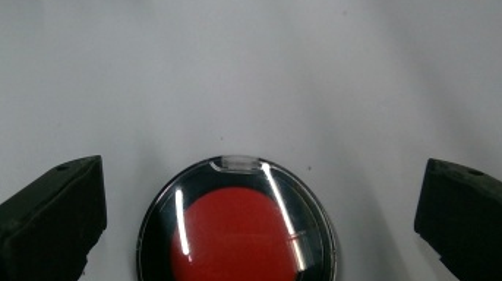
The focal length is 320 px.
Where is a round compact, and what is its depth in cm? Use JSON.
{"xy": [237, 246], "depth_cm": 9.8}
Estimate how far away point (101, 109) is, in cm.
12.4
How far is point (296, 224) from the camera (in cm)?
9.9
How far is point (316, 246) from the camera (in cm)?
9.7
